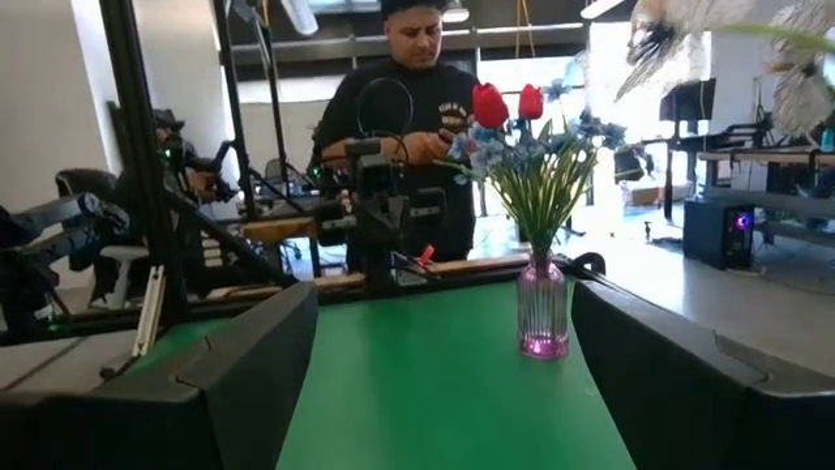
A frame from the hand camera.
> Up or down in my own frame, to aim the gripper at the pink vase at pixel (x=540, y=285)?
You'd move down.
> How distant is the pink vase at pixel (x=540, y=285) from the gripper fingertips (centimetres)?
Around 42.3 centimetres, I'd say.
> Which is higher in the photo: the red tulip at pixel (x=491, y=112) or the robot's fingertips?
In the photo, the red tulip at pixel (x=491, y=112) appears higher than the robot's fingertips.
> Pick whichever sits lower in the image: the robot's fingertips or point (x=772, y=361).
Point (x=772, y=361) is lower in the image.
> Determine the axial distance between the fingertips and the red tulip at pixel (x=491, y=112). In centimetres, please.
37.5 centimetres ahead.
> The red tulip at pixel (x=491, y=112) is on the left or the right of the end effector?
It's right for the red tulip at pixel (x=491, y=112).
